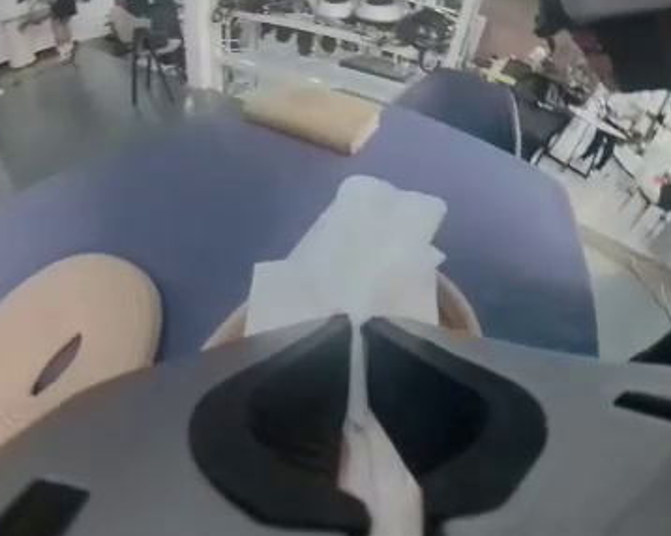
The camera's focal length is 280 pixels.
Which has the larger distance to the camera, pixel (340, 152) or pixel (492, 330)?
pixel (340, 152)
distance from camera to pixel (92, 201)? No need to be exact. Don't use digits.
thirty centimetres
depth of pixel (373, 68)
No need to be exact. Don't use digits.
two hundred five centimetres
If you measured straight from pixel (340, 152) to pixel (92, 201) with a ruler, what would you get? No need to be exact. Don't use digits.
thirty-seven centimetres
